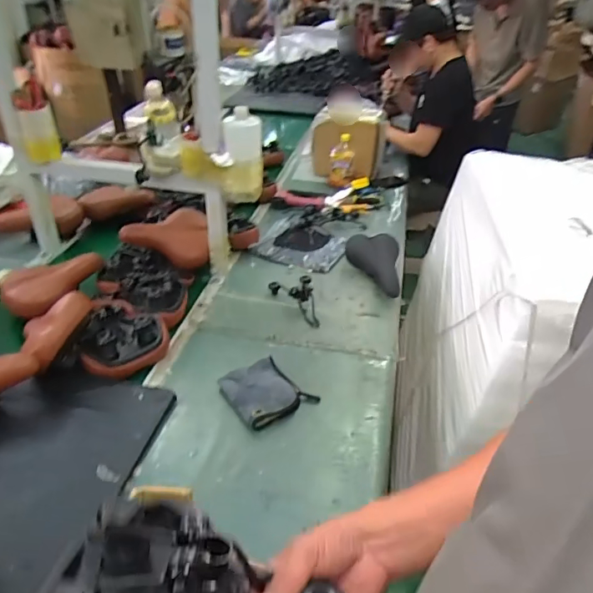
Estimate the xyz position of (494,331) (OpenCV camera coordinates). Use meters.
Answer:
(0.415, 0.074, 1.025)

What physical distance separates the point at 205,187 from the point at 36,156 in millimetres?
485

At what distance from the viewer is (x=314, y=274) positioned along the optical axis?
1399 millimetres

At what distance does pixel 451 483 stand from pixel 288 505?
1.490 ft

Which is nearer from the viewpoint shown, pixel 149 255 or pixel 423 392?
pixel 149 255

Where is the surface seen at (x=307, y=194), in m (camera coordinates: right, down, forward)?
(0.042, -0.383, 1.839)

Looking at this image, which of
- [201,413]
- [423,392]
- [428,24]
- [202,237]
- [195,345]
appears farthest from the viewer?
[428,24]

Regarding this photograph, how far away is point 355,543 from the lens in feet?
1.417

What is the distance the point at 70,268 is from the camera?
129.6cm

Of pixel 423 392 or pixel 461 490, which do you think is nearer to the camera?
pixel 461 490

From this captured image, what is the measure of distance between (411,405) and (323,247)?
0.579 metres

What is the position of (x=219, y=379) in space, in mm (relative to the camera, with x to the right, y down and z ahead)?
(-166, 179, 1055)

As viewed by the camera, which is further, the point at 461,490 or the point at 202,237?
the point at 202,237

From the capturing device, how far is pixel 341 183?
1.911 meters

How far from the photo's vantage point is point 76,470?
872 millimetres

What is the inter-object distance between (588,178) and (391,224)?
1.958 feet

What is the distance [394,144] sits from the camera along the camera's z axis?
2.135 metres

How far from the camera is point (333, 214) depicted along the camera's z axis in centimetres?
174.0

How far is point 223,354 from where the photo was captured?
3.750 feet

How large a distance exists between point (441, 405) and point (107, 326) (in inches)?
32.20

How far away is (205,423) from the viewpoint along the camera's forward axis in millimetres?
979

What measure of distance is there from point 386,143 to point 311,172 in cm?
39.8

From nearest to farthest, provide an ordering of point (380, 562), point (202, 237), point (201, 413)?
point (380, 562), point (201, 413), point (202, 237)
